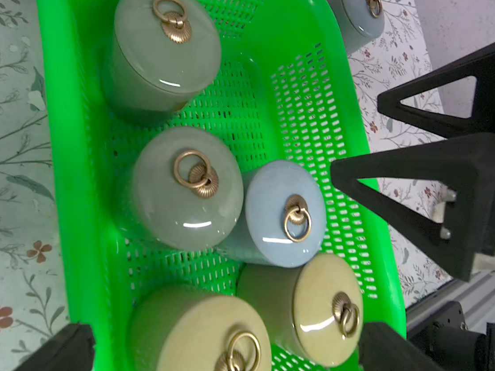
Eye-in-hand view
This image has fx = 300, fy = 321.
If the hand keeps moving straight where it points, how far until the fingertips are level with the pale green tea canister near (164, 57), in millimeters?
Approximately 141mm.
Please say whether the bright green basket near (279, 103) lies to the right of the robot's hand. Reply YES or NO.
YES
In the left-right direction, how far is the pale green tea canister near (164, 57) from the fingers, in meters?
My estimate is 0.046m left.
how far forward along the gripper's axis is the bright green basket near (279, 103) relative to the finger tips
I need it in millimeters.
About 284mm along the axis.
